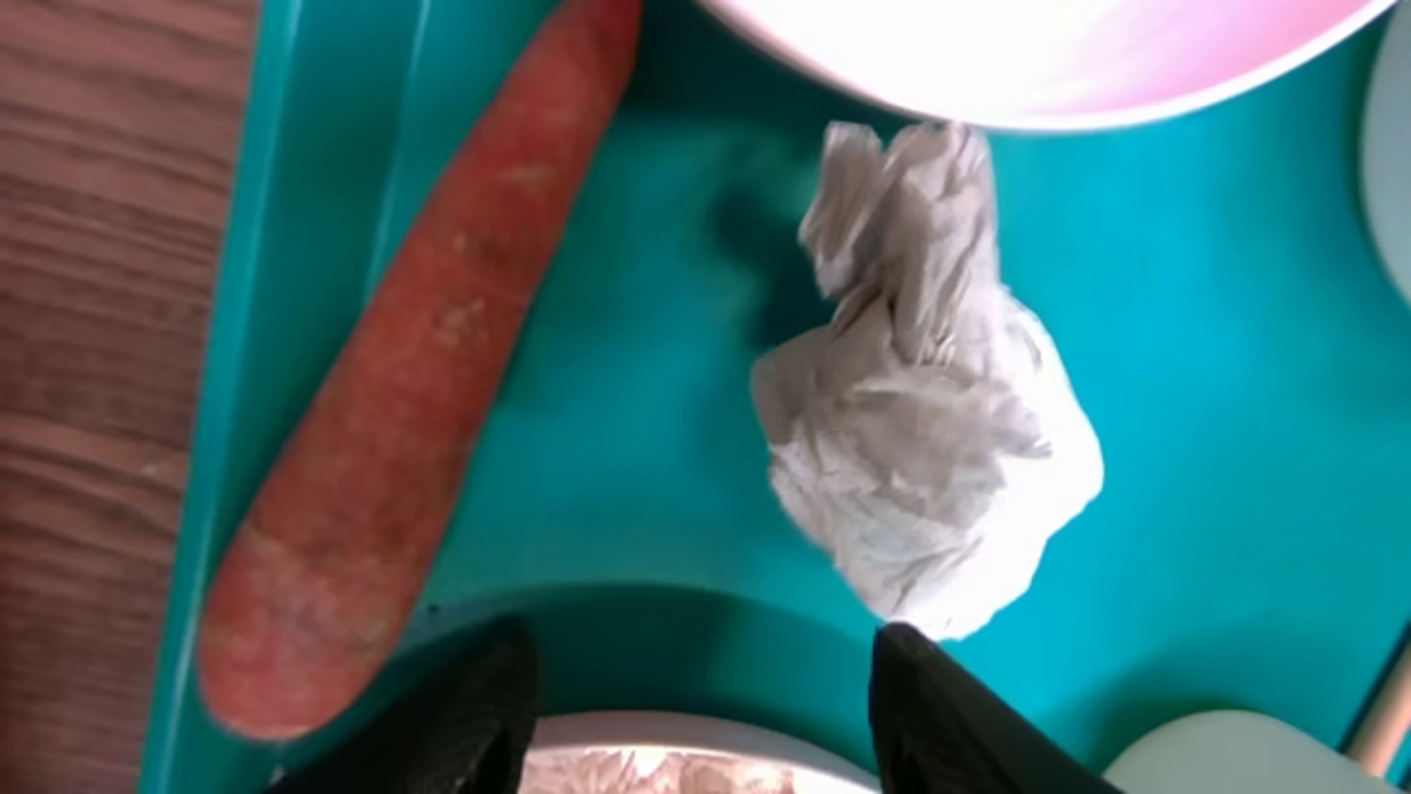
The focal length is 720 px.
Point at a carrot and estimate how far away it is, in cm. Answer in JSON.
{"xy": [320, 576], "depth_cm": 10.2}
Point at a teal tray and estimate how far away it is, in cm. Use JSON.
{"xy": [1222, 594], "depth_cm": 14.9}
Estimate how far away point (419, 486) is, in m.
0.106
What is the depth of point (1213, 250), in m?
0.130
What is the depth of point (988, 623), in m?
0.146
